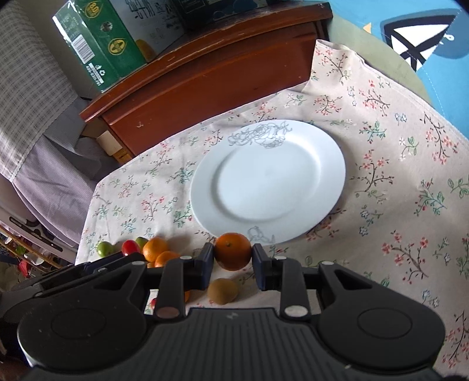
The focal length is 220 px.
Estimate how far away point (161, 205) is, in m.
0.328
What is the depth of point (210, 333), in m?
0.048
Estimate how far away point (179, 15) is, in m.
0.419
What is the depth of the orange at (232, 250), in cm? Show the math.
Physical size ≈ 2.5 cm
Edge pixels: (232, 232), (232, 270)
Apparent size = 270 − 232 = 38 px
Depth = focal length × physical size / apparent size = 220 × 2.5 / 38 = 14.5 cm
